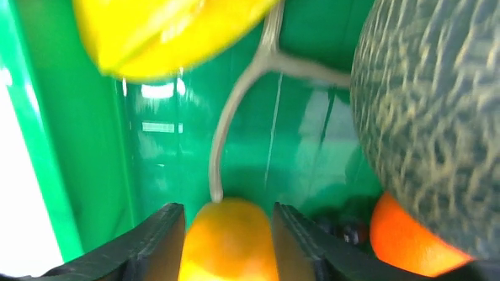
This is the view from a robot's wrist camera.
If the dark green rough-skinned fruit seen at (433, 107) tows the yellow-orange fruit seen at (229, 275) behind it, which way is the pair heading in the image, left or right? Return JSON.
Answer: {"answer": "right"}
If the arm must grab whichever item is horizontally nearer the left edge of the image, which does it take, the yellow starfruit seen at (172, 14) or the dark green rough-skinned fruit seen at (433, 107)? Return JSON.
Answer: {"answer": "the yellow starfruit"}
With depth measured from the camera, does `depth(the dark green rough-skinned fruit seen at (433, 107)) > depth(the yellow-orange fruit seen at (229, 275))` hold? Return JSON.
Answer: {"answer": "no"}
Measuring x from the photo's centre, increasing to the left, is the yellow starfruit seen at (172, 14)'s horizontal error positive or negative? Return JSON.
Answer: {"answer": "positive"}
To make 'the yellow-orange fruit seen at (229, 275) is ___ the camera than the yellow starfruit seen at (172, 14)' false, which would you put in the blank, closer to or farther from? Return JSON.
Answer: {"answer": "closer to"}
